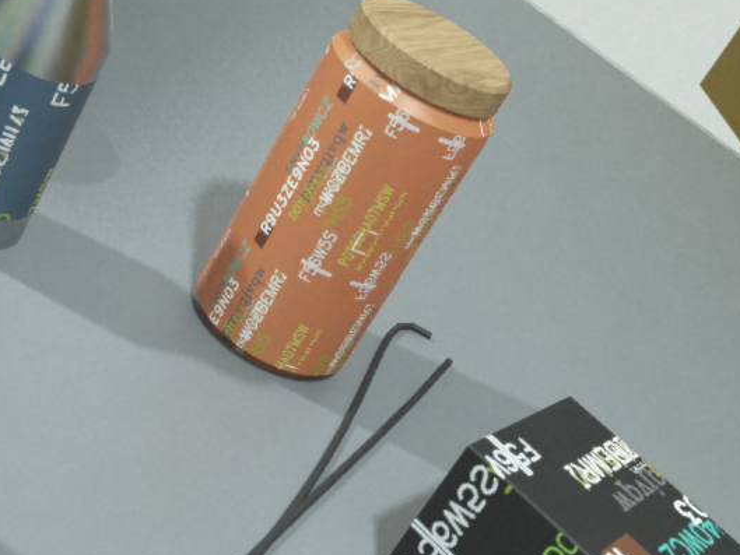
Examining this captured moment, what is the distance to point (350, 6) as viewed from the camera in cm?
103.5

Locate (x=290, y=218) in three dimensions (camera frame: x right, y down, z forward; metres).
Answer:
(-0.031, -0.023, 0.542)

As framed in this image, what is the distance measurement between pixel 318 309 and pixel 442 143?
0.09m

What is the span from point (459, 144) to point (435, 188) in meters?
0.02

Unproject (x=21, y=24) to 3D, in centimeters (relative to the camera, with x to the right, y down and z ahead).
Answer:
(-12.3, -8.9, 49.3)

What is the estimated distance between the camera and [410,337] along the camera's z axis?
66.0cm

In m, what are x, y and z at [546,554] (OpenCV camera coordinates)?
(0.058, 0.091, 0.463)

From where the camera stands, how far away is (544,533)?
46.2 cm

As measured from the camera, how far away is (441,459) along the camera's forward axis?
586mm

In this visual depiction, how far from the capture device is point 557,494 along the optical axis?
476 mm

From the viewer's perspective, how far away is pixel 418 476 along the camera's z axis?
1.860 feet

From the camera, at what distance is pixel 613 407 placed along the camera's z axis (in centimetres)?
70.9

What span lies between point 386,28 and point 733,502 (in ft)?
1.04

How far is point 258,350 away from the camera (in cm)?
56.4

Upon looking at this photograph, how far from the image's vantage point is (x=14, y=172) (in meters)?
0.52
